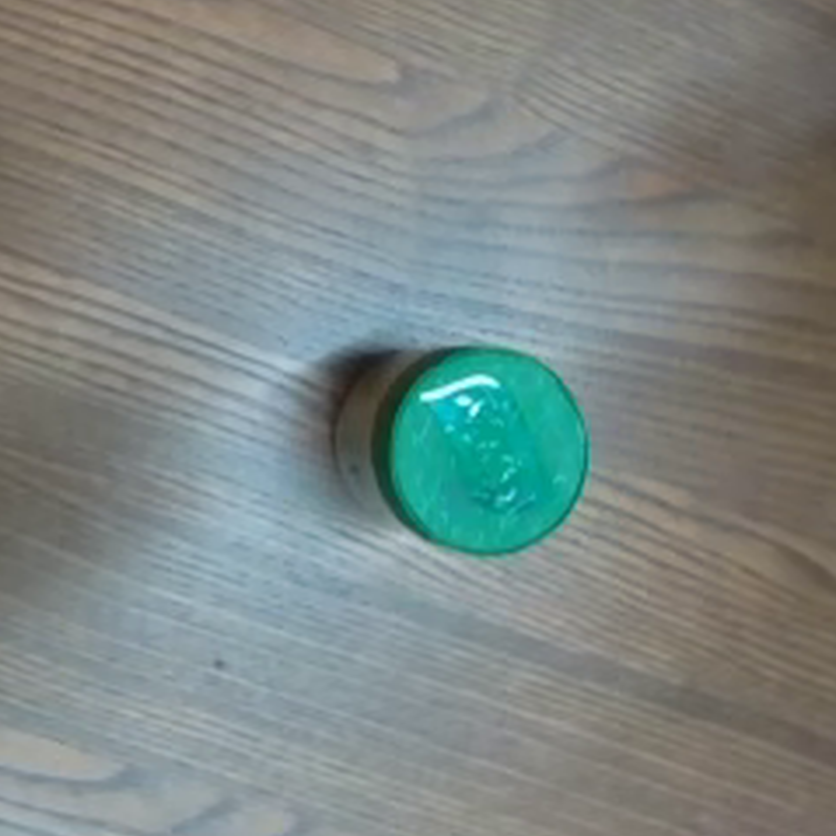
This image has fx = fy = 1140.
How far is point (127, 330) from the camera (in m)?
0.422
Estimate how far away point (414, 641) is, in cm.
43.5
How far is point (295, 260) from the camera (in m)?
0.432
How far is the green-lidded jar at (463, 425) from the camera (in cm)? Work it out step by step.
Real size ≈ 6.2 cm
Edge pixels: (463, 351), (463, 550)
Size in the image = 550 − 351 = 199 px
Depth = focal length × real size ÷ size in the image = 1140 × 6.2 ÷ 199 = 35.5 cm
